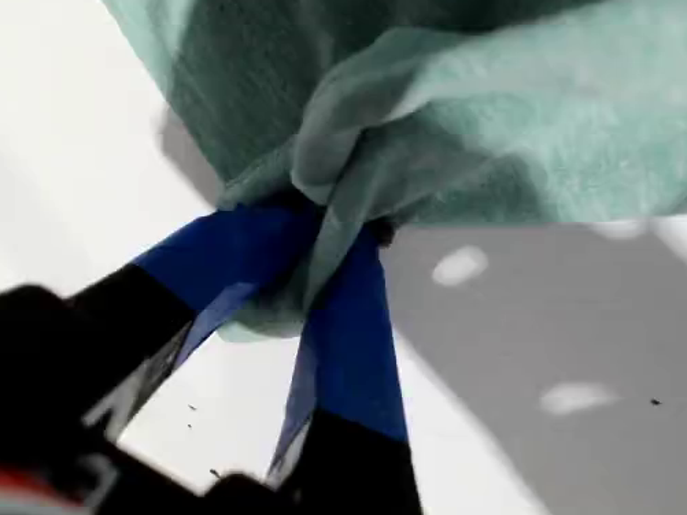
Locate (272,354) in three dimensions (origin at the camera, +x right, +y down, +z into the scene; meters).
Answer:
(-0.020, 0.027, 0.183)

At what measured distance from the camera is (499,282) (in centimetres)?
14.4

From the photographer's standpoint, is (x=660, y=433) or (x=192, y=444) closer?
(x=660, y=433)

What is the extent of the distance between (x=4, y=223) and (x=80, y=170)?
0.041 m

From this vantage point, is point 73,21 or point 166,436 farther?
point 166,436

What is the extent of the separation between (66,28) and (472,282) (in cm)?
10.6

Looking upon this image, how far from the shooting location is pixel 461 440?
0.174 meters

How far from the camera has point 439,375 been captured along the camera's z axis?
16.5cm

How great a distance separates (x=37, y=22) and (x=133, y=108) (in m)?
0.028

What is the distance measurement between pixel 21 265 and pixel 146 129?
0.075m

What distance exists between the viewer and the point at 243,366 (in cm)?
18.9

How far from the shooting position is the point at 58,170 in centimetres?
17.3

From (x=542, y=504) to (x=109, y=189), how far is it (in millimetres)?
139

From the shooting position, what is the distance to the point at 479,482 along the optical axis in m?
0.180

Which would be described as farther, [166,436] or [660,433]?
[166,436]

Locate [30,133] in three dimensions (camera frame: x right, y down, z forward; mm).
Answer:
(-79, -31, 169)

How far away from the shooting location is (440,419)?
0.173 meters

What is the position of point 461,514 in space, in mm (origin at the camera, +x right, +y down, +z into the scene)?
(33, 72, 190)

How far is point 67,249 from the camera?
0.189 m

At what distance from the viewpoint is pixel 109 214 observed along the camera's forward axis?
17.5cm
